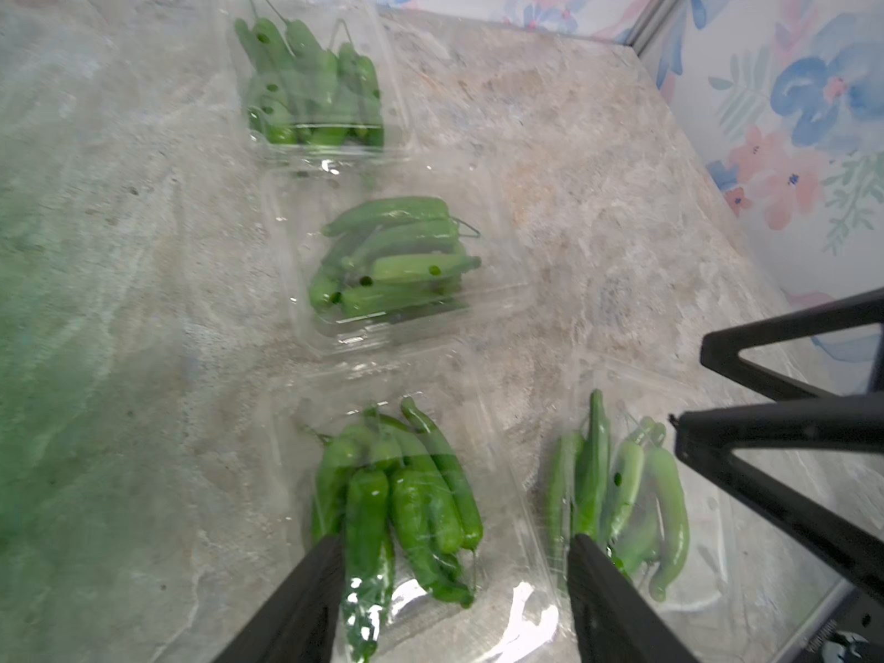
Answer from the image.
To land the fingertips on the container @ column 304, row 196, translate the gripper 13 cm left, 5 cm up and 26 cm forward.
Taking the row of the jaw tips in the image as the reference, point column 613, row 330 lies above it.
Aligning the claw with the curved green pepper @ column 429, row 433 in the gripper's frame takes 2 cm left and 8 cm down.
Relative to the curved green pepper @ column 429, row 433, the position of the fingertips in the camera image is lower.
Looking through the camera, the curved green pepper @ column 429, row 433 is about 25 cm away.
